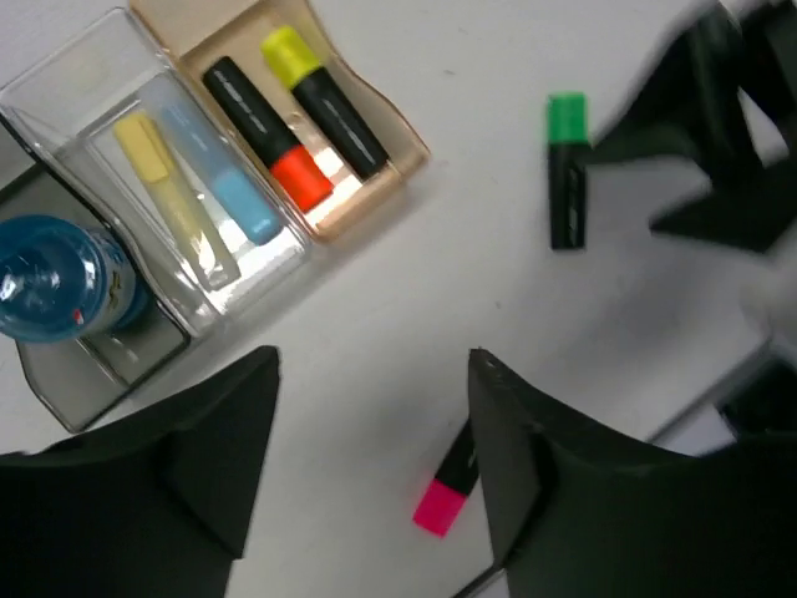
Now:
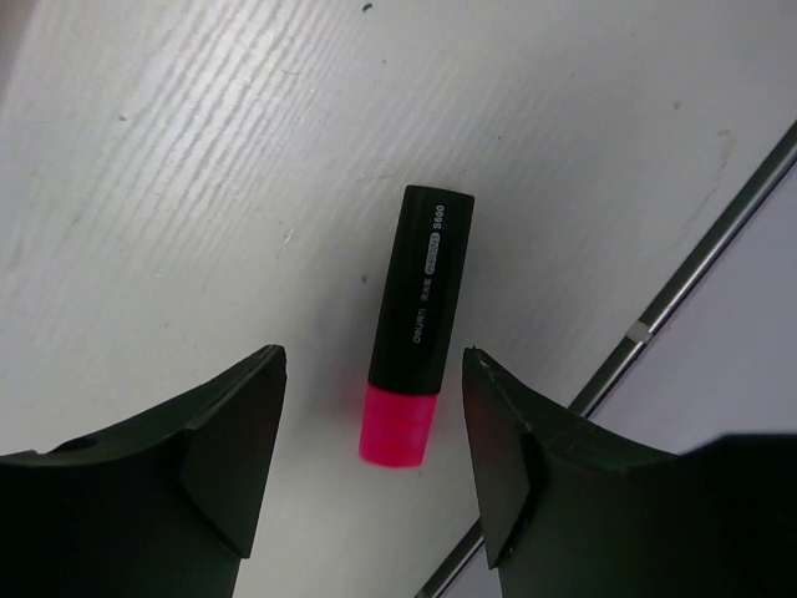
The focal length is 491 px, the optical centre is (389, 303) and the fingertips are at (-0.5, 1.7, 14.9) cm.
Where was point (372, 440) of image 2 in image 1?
[425, 511]
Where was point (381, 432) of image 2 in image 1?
[433, 508]
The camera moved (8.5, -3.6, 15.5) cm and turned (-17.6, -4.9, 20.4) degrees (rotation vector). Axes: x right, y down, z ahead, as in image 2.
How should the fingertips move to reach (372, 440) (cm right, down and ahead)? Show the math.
In image 1: (425, 511)
Lens distortion: small
Corrected for the turn = (425, 511) rotated by (17.6, 4.9, -20.4) degrees = (504, 323)
Shift in x = 504 − 372 = 132 px
Pixels from centre = 504 − 389 = 115 px
Depth = (focal length × move right − pixels from centre × move ahead) ÷ shift = (491 × 8.5 − 115 × 15.5) ÷ 132 = (4173.5 − 1782.5) ÷ 132 = 2391 ÷ 132 = 18.1 cm
Right of the camera = (x − centre x) × depth ÷ focal length = (372 − 389) × 18.1 ÷ 491 = -0.6 cm
Down from the camera = (y − centre y) × depth ÷ focal length = (440 − 303) × 18.1 ÷ 491 = 5.1 cm
From the fingertips = (right, down, depth) − fingertips = (-0.6, 5.1, 18.1) − (-0.5, 1.7, 14.9) = (-0.1, 3.4, 3.2) cm
Between the fingers? no
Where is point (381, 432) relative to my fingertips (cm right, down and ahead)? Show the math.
In image 1: (433, 508)
Lens distortion: small
Corrected for the turn = (433, 508) rotated by (17.6, 4.9, -20.4) degrees = (510, 318)
Shift in x = 510 − 381 = 129 px
Pixels from centre = 510 − 389 = 121 px
Depth = (focal length × move right − pixels from centre × move ahead) ÷ shift = (491 × 8.5 − 121 × 15.5) ÷ 129 = (4173.5 − 1875.5) ÷ 129 = 2298 ÷ 129 = 17.8 cm
Right of the camera = (x − centre x) × depth ÷ focal length = (381 − 389) × 17.8 ÷ 491 = -0.3 cm
Down from the camera = (y − centre y) × depth ÷ focal length = (432 − 303) × 17.8 ÷ 491 = 4.7 cm
From the fingertips = (right, down, depth) − fingertips = (-0.3, 4.7, 17.8) − (-0.5, 1.7, 14.9) = (0.2, 3.0, 2.9) cm
Between the fingers? no
